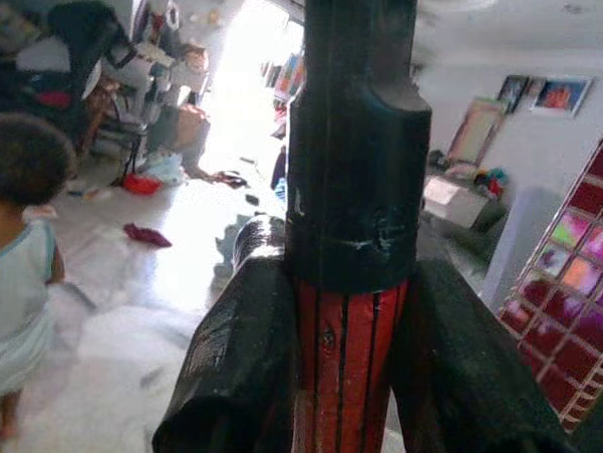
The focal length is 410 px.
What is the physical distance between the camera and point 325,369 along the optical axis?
0.072 meters

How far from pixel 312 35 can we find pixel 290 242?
33mm

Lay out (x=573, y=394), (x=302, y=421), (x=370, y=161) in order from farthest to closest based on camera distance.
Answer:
(x=573, y=394) > (x=302, y=421) > (x=370, y=161)

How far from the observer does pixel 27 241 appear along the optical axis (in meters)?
0.751

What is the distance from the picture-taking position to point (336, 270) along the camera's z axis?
0.211ft

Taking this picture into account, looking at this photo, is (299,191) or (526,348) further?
(526,348)

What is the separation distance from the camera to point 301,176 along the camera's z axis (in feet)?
0.223

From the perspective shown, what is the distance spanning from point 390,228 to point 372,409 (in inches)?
1.44

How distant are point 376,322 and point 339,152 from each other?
29mm

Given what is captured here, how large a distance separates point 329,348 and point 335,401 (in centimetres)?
1.2

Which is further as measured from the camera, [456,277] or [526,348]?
[526,348]

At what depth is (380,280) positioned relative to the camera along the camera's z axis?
0.066 metres

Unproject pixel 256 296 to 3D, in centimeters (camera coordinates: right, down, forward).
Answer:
(-0.7, 1.1, 6.3)

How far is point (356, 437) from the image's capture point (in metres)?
0.079

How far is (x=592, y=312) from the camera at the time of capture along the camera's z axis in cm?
52.9

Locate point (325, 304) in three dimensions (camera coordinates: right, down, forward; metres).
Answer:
(0.004, 0.013, 0.067)

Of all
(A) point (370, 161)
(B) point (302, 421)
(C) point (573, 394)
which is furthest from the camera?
(C) point (573, 394)

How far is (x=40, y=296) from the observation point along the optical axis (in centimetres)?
80.0

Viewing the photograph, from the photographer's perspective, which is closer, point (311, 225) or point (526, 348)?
point (311, 225)

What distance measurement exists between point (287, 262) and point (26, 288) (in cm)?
86.8

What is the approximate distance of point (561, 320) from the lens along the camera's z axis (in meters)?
0.557

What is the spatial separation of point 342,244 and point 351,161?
0.042 feet

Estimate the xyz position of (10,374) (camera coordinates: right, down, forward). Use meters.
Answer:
(-0.556, 0.282, 0.795)
